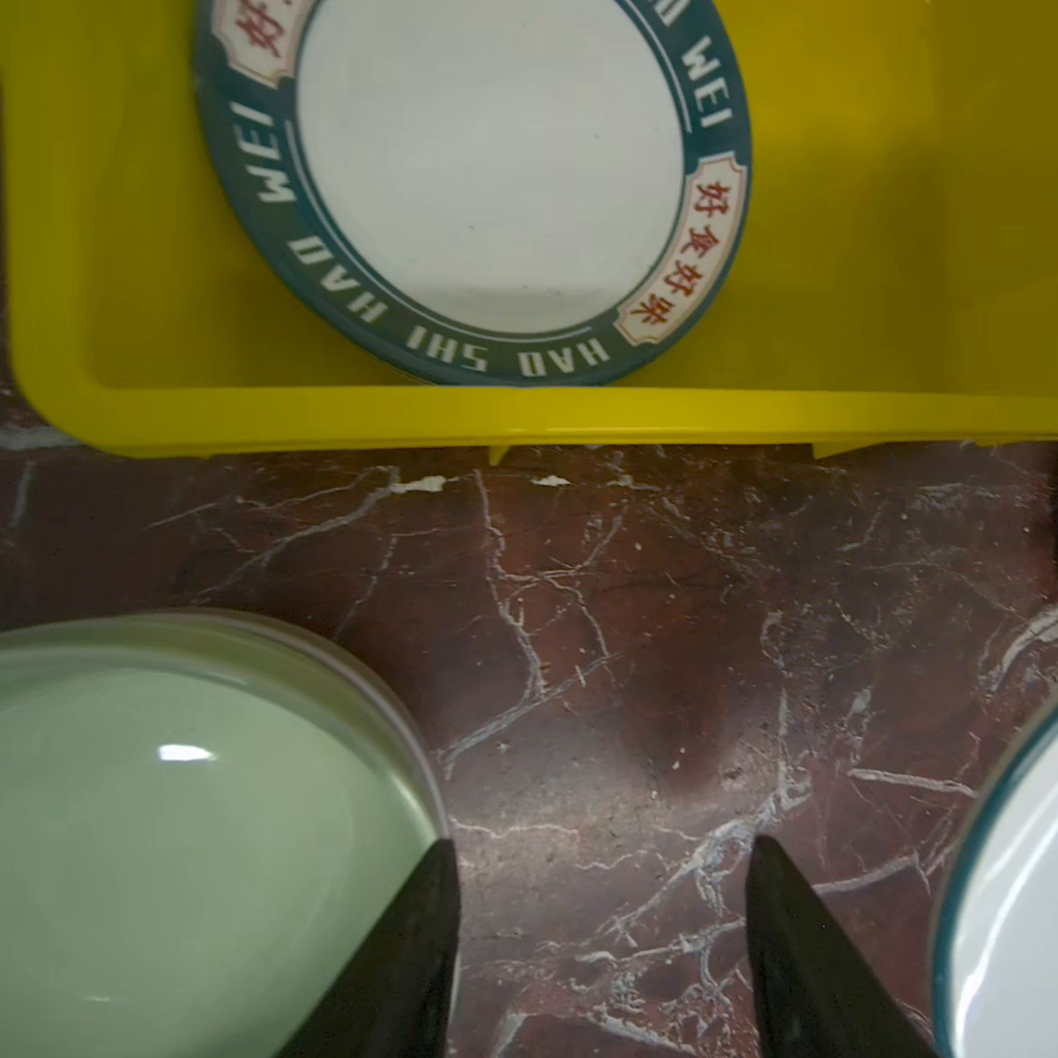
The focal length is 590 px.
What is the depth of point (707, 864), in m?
0.27
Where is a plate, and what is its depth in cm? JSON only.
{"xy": [482, 167], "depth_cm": 23.3}
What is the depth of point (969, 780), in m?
0.31
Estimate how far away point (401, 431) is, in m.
0.14
